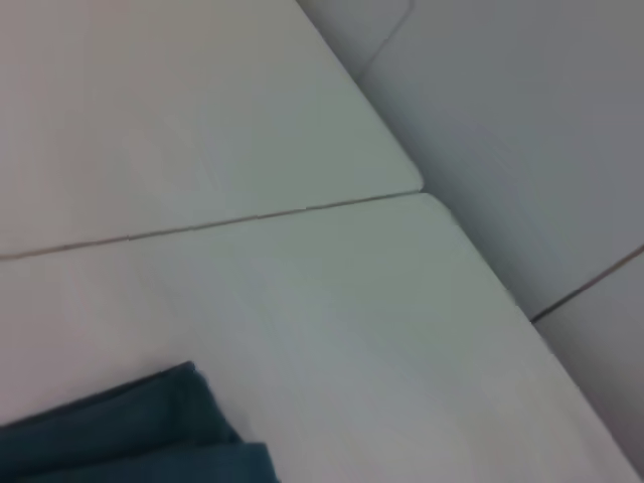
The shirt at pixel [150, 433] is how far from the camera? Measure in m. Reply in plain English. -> In camera coordinates, the shirt at pixel [150, 433] has a depth of 0.367 m.
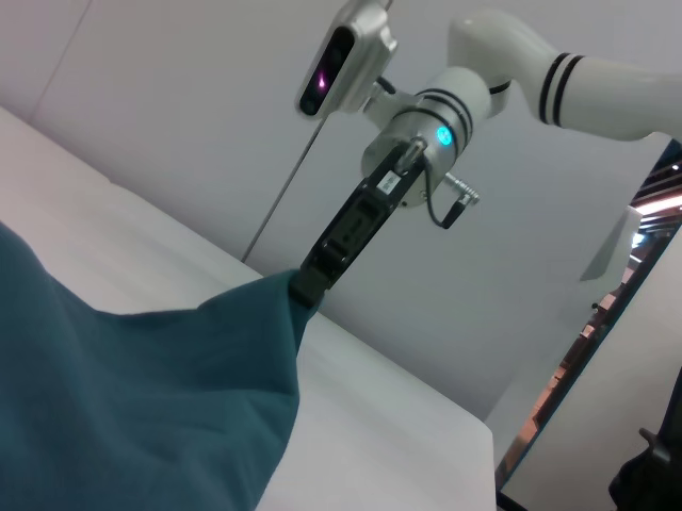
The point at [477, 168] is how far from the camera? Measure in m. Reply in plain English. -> In camera coordinates, the point at [477, 168] has a depth of 0.817 m.
